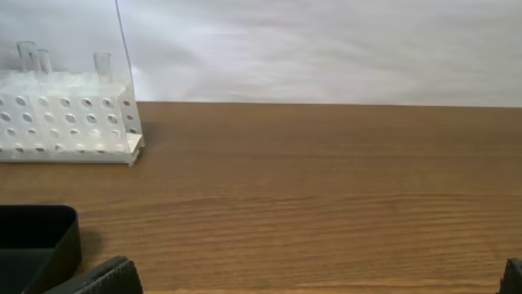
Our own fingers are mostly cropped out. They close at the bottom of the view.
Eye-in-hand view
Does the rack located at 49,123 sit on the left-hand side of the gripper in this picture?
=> yep
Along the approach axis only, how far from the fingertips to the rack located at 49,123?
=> ~31.0 cm
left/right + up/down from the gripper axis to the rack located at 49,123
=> 30.8 cm to the left, 8.1 cm down
